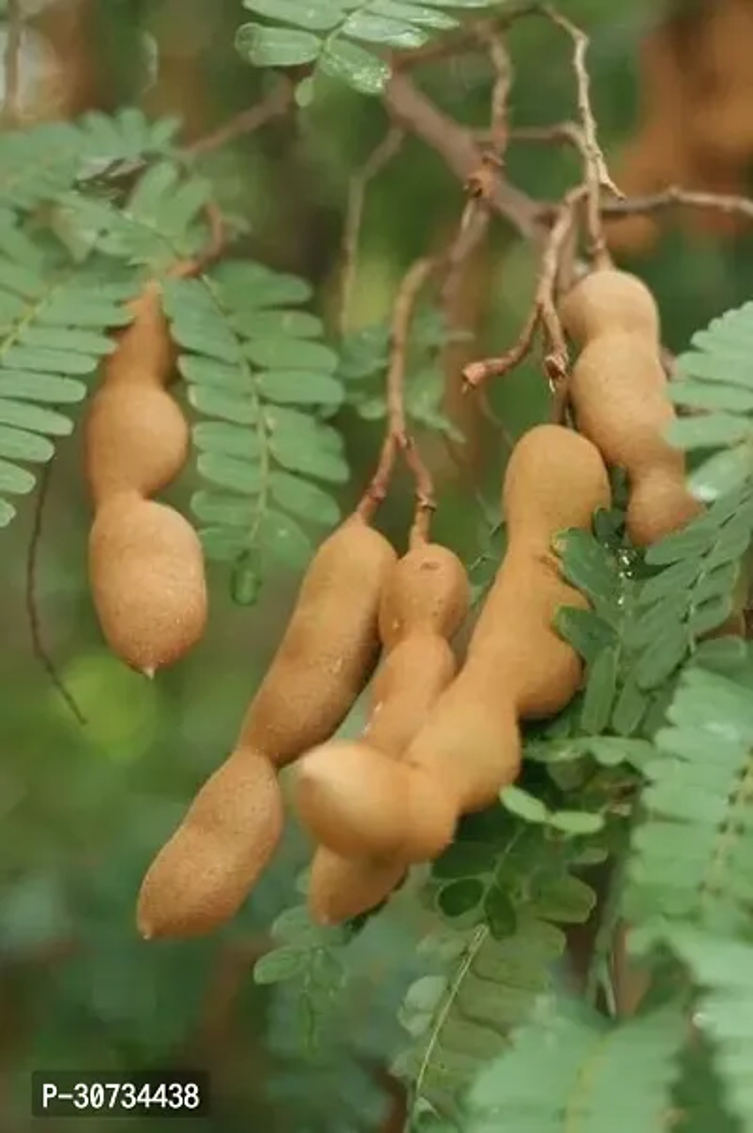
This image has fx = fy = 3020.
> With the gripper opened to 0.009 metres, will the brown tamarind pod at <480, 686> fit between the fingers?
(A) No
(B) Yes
(A) No
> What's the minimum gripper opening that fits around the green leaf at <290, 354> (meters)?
0.008 metres
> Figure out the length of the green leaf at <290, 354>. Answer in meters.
0.024 metres
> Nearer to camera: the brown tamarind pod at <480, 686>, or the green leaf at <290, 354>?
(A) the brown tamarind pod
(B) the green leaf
(A) the brown tamarind pod
